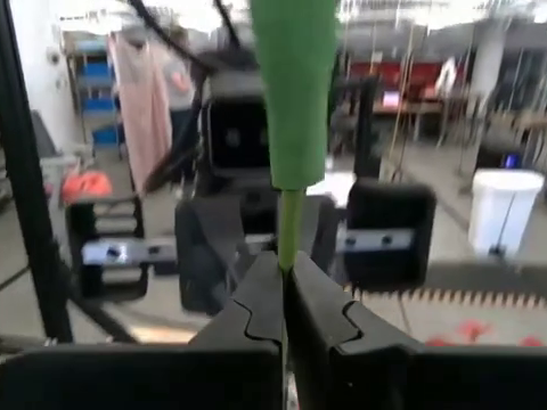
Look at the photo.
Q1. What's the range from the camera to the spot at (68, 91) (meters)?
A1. 4.515

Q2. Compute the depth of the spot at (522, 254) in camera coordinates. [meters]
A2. 3.227

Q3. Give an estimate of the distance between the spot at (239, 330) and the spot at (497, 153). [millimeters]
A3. 5584

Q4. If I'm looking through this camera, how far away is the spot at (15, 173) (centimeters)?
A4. 49.8

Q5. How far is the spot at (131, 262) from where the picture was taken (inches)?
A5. 7.3

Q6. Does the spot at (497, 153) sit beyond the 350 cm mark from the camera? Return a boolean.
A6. true

